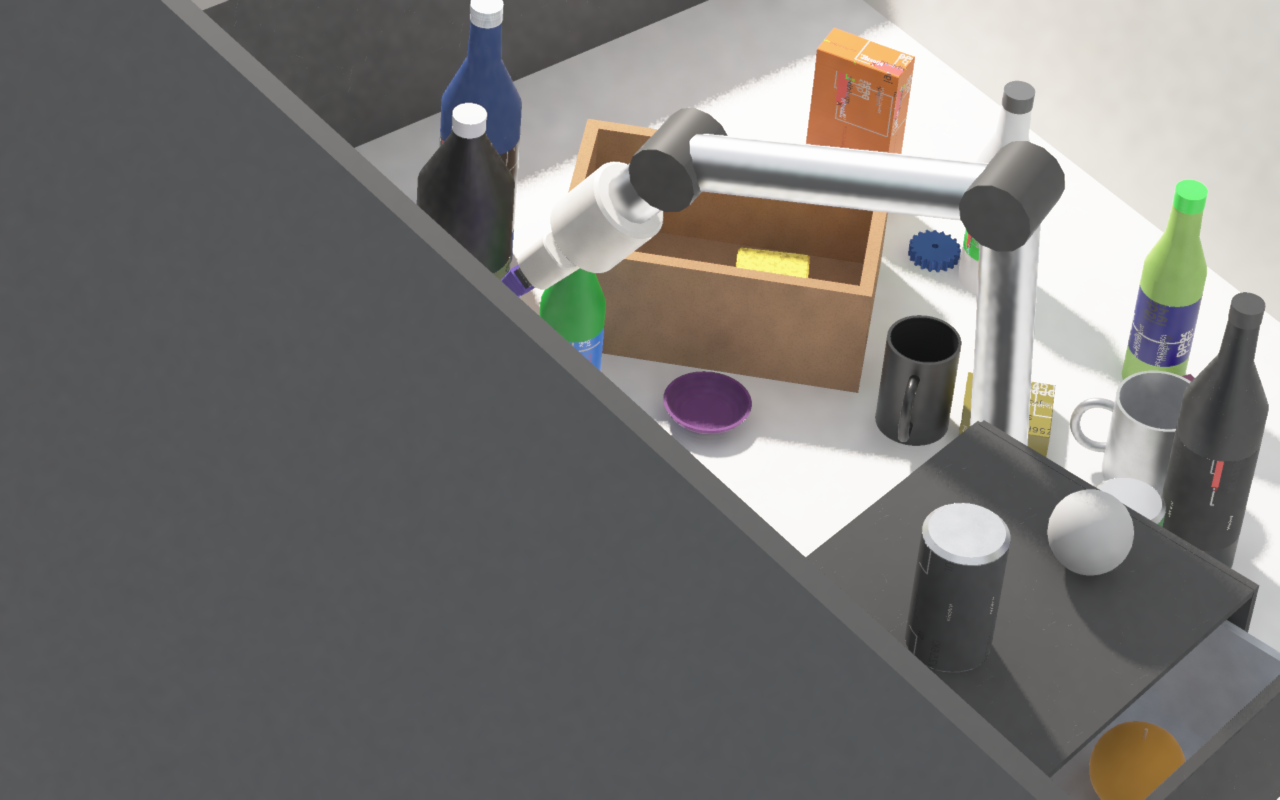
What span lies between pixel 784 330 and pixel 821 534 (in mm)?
219

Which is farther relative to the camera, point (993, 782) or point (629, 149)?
point (629, 149)

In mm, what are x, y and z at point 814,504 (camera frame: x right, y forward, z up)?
(160, 3643, -96)

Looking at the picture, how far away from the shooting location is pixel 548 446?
9.663 feet

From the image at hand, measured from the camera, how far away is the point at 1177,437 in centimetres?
352.5

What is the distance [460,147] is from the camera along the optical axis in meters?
3.540

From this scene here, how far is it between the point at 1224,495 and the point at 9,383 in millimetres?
1134

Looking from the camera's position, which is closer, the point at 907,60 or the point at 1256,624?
the point at 1256,624

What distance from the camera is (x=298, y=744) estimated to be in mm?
3520

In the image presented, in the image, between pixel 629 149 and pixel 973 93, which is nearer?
pixel 629 149

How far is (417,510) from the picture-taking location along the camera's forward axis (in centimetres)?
315.8

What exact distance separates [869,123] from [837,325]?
0.879 ft

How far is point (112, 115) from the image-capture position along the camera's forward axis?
3332 mm

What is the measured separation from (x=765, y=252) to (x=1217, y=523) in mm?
556

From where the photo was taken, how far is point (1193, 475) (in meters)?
3.522

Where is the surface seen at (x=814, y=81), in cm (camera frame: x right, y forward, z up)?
(17.0, 388.5, 31.1)

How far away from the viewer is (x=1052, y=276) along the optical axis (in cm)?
391.0
